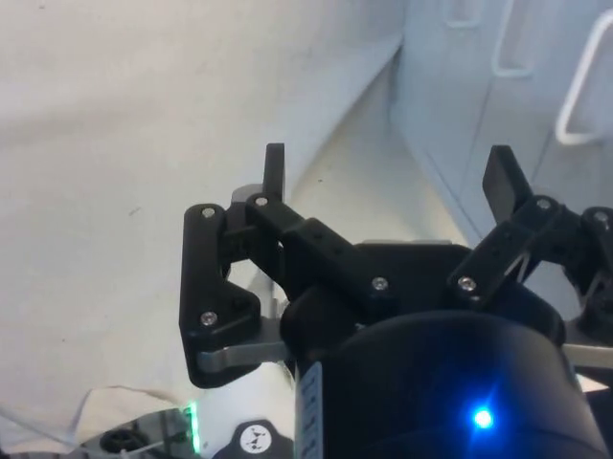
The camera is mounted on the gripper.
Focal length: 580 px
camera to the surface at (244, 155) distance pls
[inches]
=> Around 23.3 inches
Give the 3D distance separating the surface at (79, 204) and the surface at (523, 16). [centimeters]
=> Around 44.7 centimeters
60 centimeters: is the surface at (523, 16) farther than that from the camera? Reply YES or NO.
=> NO
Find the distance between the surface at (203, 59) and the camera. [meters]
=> Around 0.523 meters
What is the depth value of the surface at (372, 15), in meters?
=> Around 0.524 meters
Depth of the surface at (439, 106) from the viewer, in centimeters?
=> Around 47.8 centimeters
